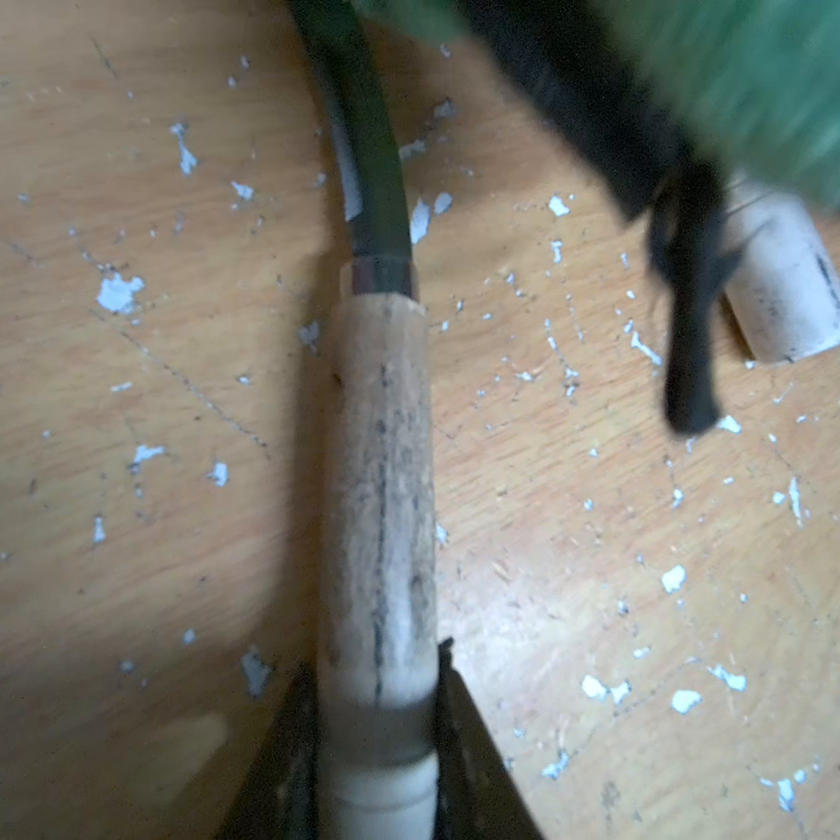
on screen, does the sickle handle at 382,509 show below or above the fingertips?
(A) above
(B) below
A
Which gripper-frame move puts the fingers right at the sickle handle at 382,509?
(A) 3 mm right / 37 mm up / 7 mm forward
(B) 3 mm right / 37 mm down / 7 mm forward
A
